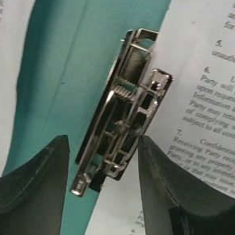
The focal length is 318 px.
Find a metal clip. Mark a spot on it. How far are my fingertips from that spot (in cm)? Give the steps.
Where the fingertips would meet: pixel (102, 142), depth ≈ 14.9 cm
Metal clip: pixel (124, 111), depth ≈ 16.2 cm
Forward = object depth - fingertip depth = 16.2 - 14.9 = 1.3 cm
Right of the fingertips ≈ 1.1 cm
Down from the fingertips ≈ -1.4 cm
Straight-line distance = √(forward² + right² + down²) = √(1.3² + 1.1² + (-1.4)²) = 2.2 cm
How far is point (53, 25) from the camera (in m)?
0.156
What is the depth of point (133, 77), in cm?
15.5
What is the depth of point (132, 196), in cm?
18.4
